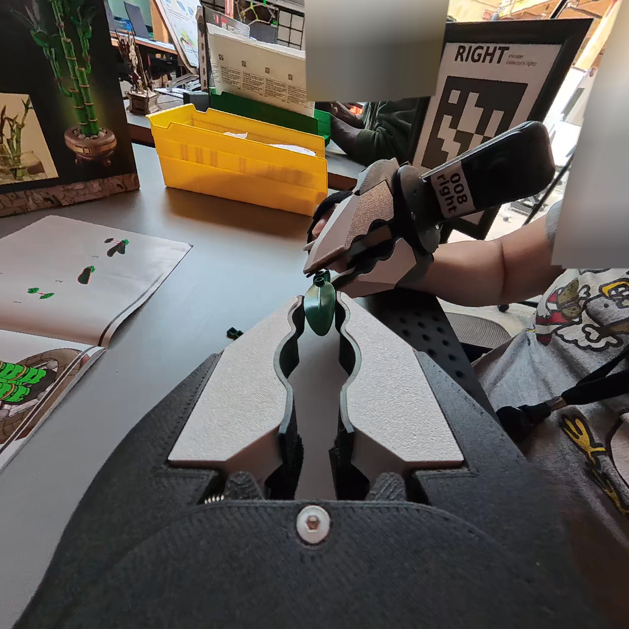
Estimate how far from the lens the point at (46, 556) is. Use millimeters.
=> The depth is 142 mm.
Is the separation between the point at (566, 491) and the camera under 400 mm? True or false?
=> true
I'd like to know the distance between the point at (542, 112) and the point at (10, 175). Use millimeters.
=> Roughly 725 mm in a straight line.
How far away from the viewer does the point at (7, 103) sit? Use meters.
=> The depth is 0.321 m.
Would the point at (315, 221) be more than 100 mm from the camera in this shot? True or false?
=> true
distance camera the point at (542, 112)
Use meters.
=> Roughly 0.450 m.
